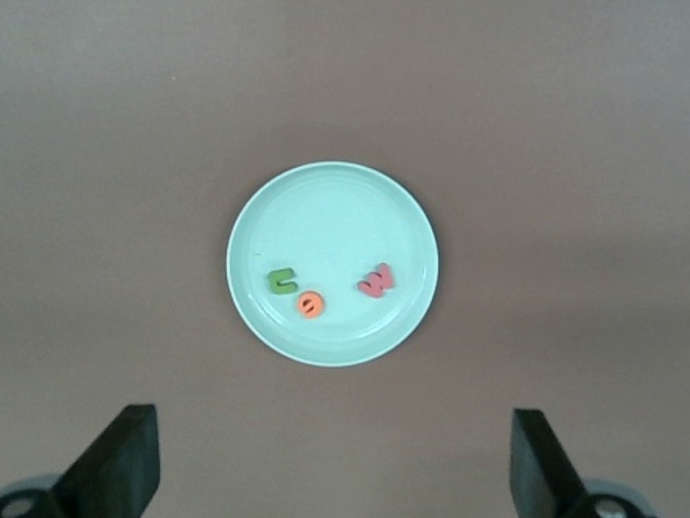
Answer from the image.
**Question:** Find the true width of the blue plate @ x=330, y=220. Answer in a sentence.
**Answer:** Measured across, the blue plate @ x=330, y=220 comes to 199 mm.

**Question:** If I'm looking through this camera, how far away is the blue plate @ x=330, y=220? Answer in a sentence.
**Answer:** The blue plate @ x=330, y=220 lies at roughly 578 mm from the camera.

